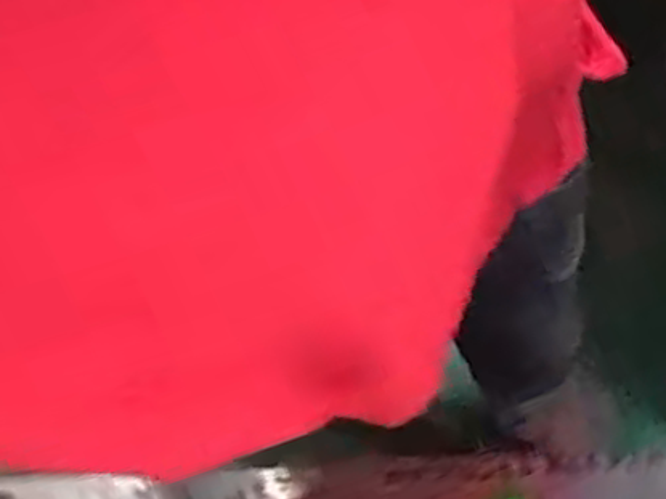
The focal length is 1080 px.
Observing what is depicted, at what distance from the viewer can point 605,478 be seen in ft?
2.142

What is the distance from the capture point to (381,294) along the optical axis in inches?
15.37

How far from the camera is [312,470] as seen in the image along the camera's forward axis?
69.6 cm

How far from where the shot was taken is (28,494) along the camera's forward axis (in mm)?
722

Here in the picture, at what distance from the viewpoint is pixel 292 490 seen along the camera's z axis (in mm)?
690

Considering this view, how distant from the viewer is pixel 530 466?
661 mm

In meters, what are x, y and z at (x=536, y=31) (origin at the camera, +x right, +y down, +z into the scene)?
(0.075, -0.081, 0.393)

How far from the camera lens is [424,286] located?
1.320 feet

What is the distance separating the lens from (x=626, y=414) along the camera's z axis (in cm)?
135.5

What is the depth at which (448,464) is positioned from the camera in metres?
0.675
